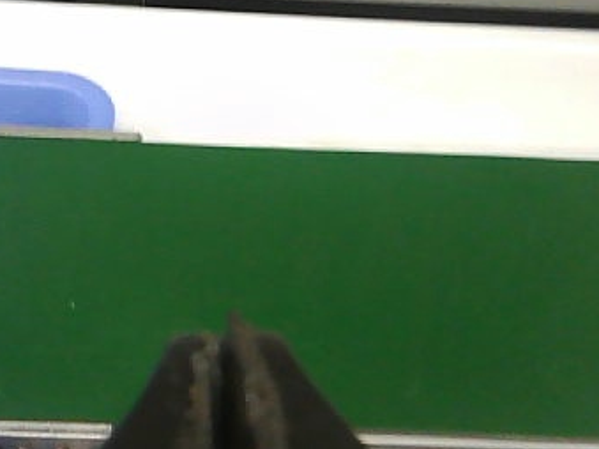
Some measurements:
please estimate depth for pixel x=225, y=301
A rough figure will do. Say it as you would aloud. three hundred seventy millimetres
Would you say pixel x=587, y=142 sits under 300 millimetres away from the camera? no
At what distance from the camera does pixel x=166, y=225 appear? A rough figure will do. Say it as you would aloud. three hundred ninety-one millimetres
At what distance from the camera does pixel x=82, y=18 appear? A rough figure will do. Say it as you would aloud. five hundred sixty-seven millimetres
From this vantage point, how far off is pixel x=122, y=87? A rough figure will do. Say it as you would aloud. five hundred thirty-one millimetres
